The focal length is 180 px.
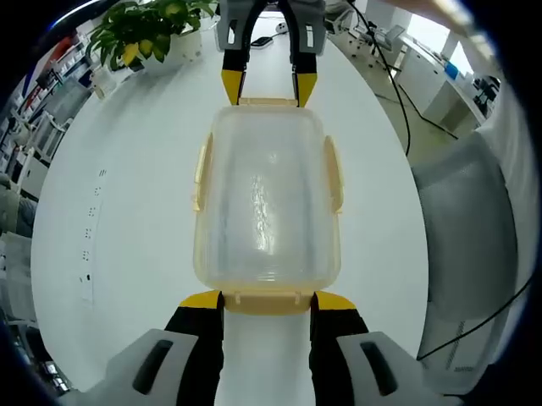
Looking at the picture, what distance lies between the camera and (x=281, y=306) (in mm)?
111

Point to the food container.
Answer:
(266,203)

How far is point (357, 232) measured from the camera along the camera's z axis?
0.703ft

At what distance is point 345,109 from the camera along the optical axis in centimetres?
28.7

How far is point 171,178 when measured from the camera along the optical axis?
243 mm

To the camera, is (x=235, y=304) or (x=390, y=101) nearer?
(x=235, y=304)

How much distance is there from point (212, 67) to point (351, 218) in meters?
0.493

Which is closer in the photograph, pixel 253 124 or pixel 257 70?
pixel 253 124

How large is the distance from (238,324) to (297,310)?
112mm

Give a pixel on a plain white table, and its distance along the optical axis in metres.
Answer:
(135,212), 0.227 metres

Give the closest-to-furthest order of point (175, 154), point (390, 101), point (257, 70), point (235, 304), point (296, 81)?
point (235, 304) → point (296, 81) → point (175, 154) → point (257, 70) → point (390, 101)

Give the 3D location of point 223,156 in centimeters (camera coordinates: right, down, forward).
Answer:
(-4.3, -5.2, 16.4)

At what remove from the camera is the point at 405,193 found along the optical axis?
0.231m

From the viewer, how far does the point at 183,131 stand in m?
0.273

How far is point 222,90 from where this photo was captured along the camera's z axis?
0.309 metres

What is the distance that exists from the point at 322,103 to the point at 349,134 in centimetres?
8.8

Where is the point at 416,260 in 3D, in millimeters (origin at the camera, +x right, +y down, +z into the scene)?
(228, 78, 197)

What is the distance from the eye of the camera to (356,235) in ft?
0.698

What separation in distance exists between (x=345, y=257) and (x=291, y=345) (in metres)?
0.130
